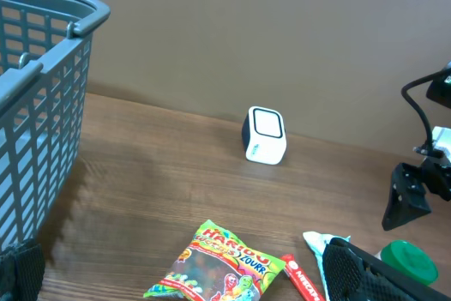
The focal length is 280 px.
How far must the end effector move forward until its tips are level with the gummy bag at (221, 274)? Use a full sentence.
In the pointing direction, the distance still to close between the jaws and the gummy bag is 18.8 centimetres.
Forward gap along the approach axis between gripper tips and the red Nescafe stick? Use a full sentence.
In the pointing direction, the distance still to close between the jaws and the red Nescafe stick is 21.4 centimetres.
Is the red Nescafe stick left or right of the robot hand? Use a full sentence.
In the photo, the red Nescafe stick is found to the right of the gripper.
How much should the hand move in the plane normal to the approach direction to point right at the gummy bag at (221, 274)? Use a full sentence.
The sideways and vertical offset from the gripper's axis to the gummy bag at (221, 274) is 4.6 centimetres right and 23.0 centimetres down.
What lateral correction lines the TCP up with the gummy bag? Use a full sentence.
In the left-right direction, the gummy bag is displaced from the claw by 4.6 centimetres right.
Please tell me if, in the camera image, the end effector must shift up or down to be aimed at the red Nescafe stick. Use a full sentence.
To point right at the red Nescafe stick, the image-frame shift for the gripper is down.
